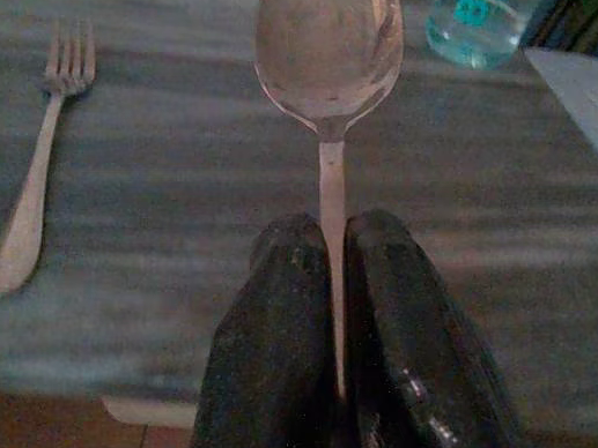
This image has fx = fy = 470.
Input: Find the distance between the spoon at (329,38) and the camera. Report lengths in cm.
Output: About 12.0 cm
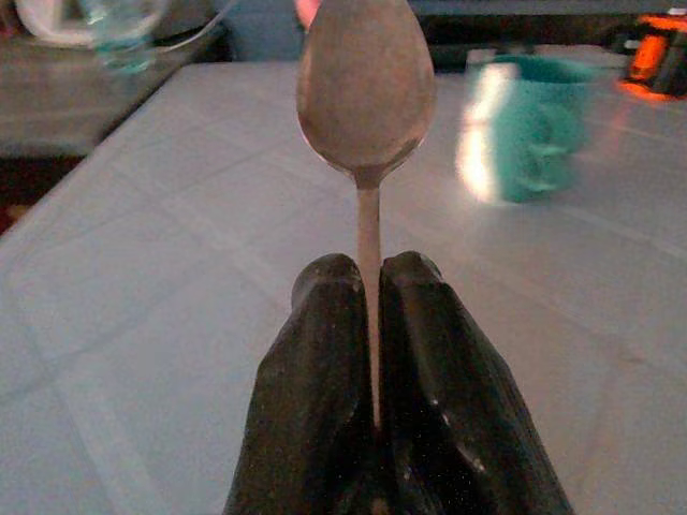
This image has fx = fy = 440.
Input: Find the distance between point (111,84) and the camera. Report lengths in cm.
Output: About 61.6 cm
